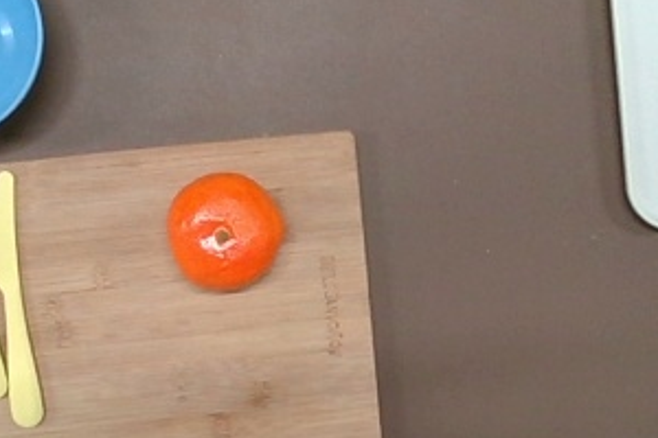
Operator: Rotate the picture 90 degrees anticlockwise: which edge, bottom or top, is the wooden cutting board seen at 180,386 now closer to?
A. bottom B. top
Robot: A. bottom
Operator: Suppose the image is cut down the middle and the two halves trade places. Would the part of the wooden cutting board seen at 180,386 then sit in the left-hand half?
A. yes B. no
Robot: B. no
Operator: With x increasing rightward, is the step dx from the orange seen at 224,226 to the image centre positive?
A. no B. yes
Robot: B. yes
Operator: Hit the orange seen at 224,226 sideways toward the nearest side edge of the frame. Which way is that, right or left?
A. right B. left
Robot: B. left
